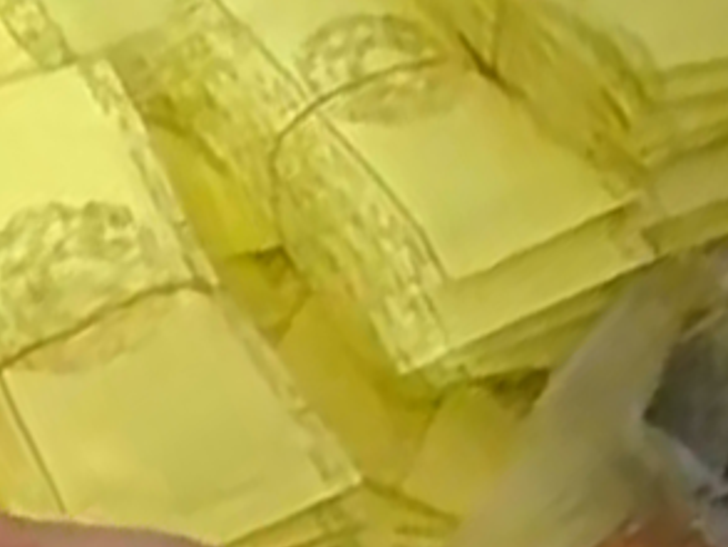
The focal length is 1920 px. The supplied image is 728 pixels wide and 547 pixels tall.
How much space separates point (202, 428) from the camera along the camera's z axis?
51.4 centimetres

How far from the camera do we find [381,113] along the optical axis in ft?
2.03

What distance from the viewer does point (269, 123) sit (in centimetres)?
63.1

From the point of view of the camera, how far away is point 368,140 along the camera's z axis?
0.61 meters

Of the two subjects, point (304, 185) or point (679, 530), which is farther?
point (304, 185)

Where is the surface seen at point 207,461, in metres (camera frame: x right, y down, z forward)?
(-0.041, 0.049, 0.509)

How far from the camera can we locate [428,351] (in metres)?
0.58

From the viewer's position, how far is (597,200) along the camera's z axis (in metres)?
0.60

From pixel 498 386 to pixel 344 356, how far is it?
54 millimetres

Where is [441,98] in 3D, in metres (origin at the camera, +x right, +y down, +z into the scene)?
(0.025, -0.057, 0.619)

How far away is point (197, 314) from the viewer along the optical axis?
0.54 meters

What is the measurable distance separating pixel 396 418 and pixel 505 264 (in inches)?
2.54

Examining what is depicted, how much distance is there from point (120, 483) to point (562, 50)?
0.21 metres

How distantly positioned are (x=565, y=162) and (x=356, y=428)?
0.358 ft

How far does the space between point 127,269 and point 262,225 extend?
13.5cm

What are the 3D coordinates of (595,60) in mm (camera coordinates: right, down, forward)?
(73, -67, 601)

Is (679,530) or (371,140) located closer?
(679,530)

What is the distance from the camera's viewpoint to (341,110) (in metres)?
0.62

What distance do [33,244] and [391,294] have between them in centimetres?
10.7

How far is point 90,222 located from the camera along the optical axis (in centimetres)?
55.5

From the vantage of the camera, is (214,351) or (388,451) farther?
(388,451)
